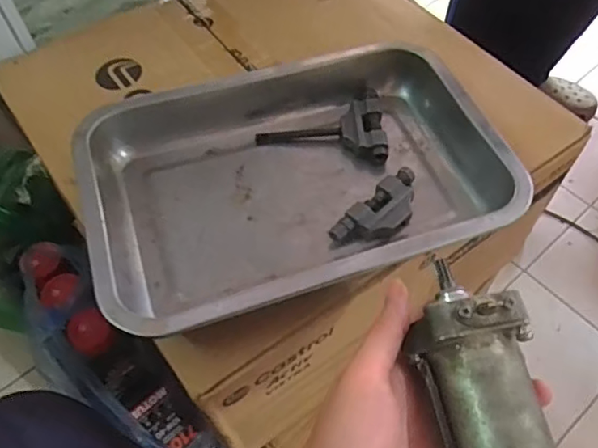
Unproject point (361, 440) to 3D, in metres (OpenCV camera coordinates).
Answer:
(0.028, 0.097, 0.248)

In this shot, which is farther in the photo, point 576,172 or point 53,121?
point 576,172

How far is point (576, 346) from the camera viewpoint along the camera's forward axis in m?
0.828

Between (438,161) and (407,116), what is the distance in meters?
0.057

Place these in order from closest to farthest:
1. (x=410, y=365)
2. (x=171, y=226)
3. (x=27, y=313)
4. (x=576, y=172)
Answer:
(x=410, y=365)
(x=171, y=226)
(x=27, y=313)
(x=576, y=172)

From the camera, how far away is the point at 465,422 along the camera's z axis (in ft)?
0.881

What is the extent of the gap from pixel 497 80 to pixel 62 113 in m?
0.398

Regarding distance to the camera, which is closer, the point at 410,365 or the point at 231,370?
the point at 410,365

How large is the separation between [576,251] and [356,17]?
59.0 cm

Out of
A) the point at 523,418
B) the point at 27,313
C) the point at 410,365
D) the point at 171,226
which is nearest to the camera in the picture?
the point at 523,418

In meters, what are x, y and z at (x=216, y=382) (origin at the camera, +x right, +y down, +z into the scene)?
(-0.055, 0.106, 0.370)

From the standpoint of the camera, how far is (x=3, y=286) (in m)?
0.750

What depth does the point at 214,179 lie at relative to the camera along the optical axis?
0.456 metres

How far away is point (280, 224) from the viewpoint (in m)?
0.432

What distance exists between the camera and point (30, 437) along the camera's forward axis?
1.063 ft

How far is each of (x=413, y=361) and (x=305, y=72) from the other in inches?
11.22

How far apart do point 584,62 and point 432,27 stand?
0.765 meters

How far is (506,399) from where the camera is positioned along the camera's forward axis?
26.5 cm

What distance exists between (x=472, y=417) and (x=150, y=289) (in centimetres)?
23.7

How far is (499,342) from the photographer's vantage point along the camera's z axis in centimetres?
27.8

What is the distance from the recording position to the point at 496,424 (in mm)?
263

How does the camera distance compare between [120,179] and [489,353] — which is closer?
[489,353]

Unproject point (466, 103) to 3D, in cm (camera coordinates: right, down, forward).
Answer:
(13.5, -9.7, 44.2)
